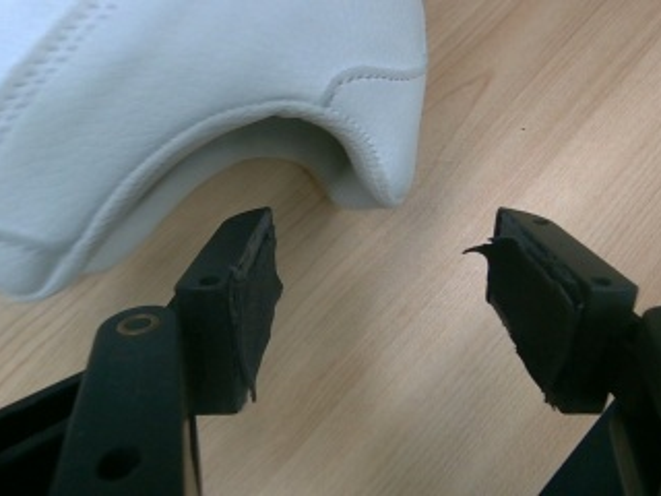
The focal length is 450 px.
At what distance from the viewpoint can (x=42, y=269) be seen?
9.6 centimetres

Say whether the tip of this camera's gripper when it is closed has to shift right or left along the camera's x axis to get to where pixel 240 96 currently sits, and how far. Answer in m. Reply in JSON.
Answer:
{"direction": "left", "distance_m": 0.033}

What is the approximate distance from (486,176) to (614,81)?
2.74 inches

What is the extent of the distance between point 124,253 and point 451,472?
0.14 metres

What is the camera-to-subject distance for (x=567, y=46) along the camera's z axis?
178mm

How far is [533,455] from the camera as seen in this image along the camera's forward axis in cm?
17.0

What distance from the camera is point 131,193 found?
0.314 feet

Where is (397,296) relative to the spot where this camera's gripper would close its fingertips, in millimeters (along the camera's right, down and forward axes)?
(11, 11, 56)

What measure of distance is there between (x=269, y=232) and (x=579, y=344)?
0.07 metres

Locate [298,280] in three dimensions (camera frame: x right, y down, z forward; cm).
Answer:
(-1.2, 1.2, 16.7)

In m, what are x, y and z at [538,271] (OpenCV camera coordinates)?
(0.042, 0.005, 0.088)

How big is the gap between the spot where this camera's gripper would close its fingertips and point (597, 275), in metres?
0.05

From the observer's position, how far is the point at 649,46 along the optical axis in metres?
0.18

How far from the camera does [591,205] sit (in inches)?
6.93

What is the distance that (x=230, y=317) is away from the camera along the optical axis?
7.8cm

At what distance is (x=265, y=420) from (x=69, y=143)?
0.12 meters

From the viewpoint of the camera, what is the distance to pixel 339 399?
0.543 feet

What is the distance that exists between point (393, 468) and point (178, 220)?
0.12 metres

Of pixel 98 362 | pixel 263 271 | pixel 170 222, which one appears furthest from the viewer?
pixel 170 222

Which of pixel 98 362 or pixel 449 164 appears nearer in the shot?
pixel 98 362

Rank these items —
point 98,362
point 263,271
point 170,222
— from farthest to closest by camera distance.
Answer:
point 170,222, point 263,271, point 98,362

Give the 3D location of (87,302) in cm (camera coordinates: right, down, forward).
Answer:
(-8.5, 1.9, 16.0)

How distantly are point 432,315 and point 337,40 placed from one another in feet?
0.35

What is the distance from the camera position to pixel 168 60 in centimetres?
8.6

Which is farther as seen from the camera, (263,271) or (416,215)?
(416,215)

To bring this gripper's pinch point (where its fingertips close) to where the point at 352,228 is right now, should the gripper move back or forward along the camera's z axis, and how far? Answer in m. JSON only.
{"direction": "forward", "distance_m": 0.056}

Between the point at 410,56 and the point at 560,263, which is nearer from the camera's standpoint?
the point at 560,263
